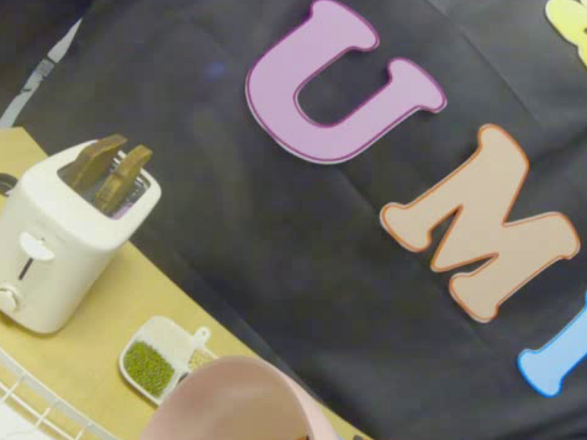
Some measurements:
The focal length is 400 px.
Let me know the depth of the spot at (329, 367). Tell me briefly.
0.797 m.
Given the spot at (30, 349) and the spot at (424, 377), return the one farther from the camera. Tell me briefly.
The spot at (424, 377) lies farther out.
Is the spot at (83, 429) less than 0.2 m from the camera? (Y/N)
N
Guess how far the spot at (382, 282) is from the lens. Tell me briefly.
The spot at (382, 282) sits about 0.770 m away.
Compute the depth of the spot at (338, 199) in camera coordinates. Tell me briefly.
0.765 m.
